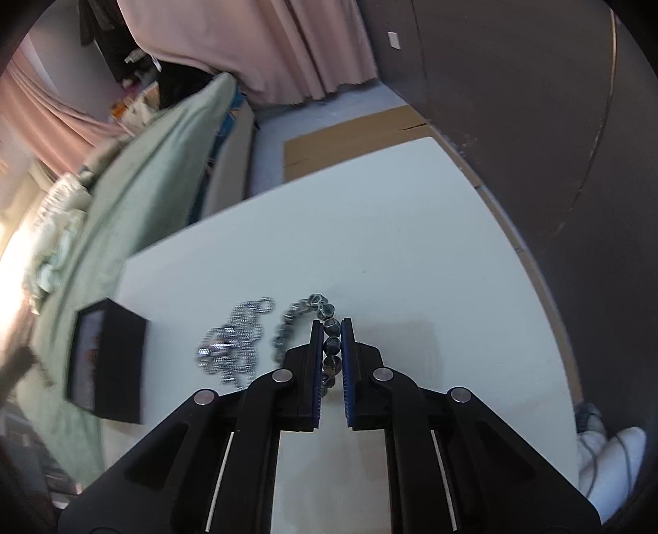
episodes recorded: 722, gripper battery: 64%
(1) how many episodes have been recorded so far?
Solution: 722 episodes
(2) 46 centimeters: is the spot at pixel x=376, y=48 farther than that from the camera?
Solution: yes
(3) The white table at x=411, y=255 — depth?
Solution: 16.1 centimeters
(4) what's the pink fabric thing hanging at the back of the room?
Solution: a curtain
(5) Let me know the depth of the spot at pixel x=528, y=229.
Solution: 51.4 centimeters
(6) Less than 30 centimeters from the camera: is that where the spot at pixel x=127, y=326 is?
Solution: yes
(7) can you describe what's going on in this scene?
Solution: a black two-fingered gripper is reaching over a white table and holding a string of shiny dark beads, with a silvery chain or beaded strand lying next to it. a black box sits near the left edge of the table. behind it there's a bed with a pale green cover, pink curtains and a dark grey wall.
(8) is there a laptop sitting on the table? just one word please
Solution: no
